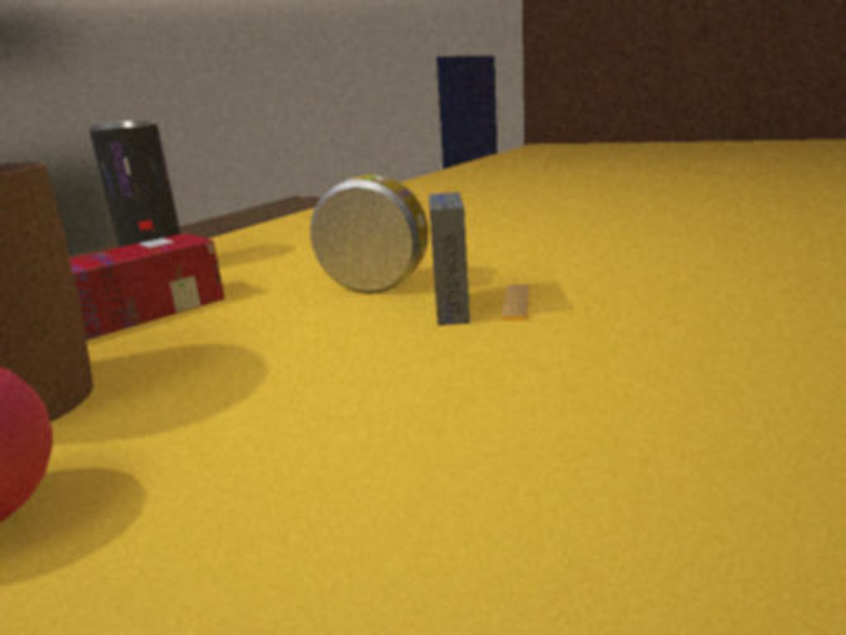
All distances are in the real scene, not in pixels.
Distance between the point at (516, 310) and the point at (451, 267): 0.05 m
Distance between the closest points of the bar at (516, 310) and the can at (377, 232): 0.07 m
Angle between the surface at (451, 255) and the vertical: 0°
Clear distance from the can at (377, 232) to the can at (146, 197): 0.15 m
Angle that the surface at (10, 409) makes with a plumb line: 27°
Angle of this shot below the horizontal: 21°
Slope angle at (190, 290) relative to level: 90°
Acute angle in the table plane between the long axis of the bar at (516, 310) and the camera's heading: 13°
